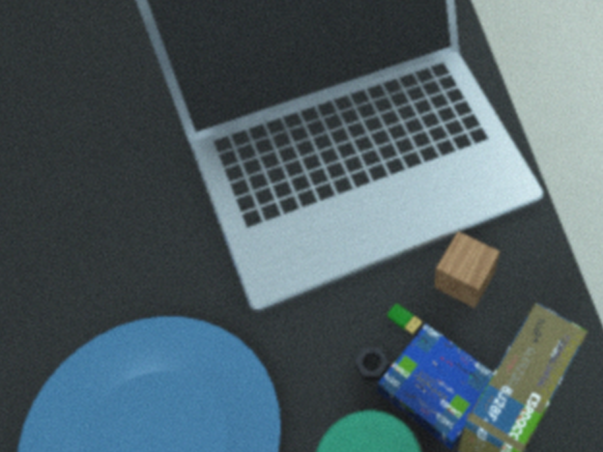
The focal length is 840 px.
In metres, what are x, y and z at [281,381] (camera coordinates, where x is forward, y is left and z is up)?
(0.771, 0.016, -0.138)

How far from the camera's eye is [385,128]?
34.44 inches

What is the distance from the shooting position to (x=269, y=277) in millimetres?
807

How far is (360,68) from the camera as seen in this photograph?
89.2 centimetres

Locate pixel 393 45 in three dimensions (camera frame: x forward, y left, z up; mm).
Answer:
(885, -98, 193)

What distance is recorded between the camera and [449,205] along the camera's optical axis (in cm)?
82.3

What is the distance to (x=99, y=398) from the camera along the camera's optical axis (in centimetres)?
77.7

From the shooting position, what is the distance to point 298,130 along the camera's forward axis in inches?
34.75

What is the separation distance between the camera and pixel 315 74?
88.0 cm

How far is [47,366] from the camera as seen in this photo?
2.632 ft
